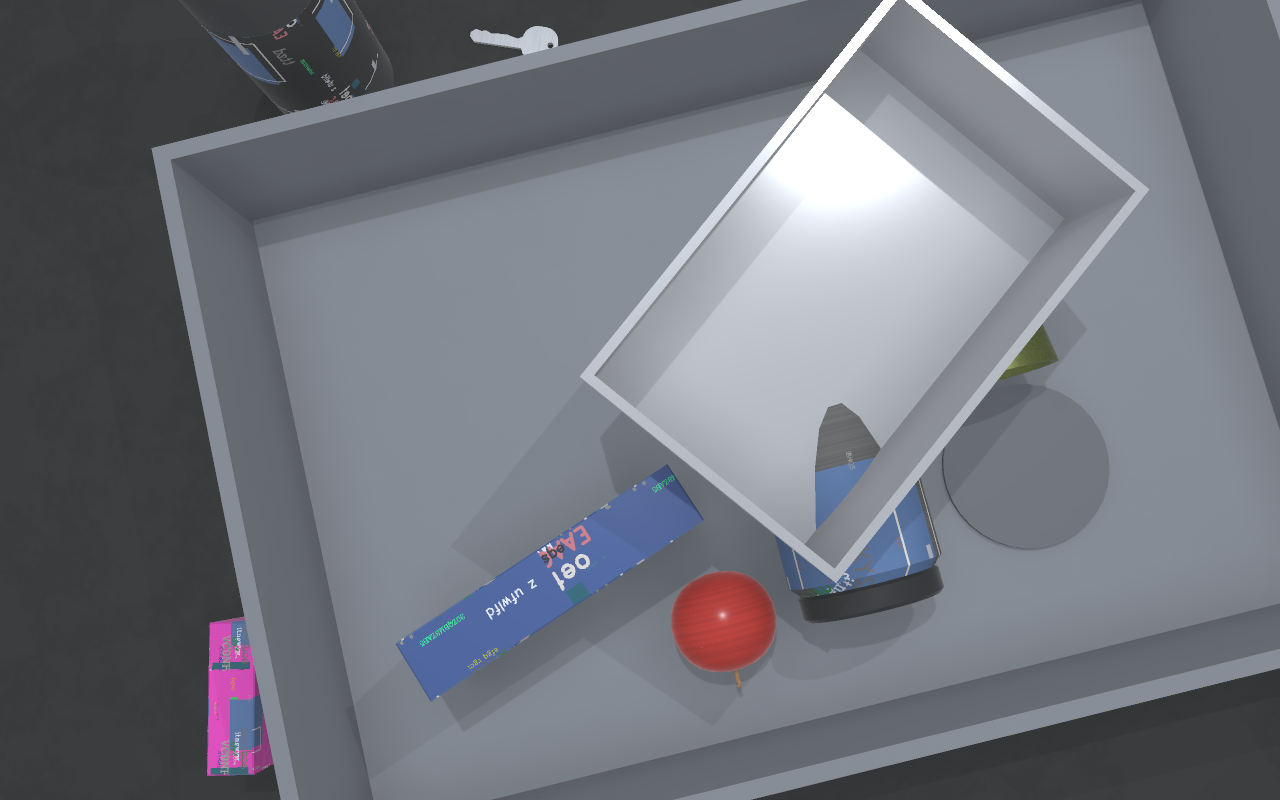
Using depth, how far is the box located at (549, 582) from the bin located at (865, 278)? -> 233 mm
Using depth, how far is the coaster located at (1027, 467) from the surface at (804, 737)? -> 211 mm
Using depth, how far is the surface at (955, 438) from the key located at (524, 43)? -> 369 mm
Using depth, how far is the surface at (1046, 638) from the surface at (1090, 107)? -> 331 mm
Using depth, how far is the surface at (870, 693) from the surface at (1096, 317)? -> 268 mm
